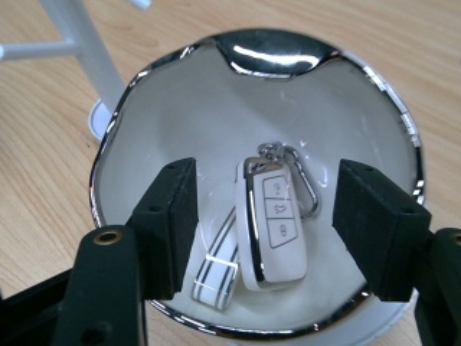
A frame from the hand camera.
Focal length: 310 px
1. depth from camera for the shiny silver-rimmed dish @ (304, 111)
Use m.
0.162
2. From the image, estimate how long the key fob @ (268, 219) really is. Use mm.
65
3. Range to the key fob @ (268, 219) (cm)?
15.1
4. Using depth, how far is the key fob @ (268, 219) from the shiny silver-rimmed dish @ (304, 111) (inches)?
2.3
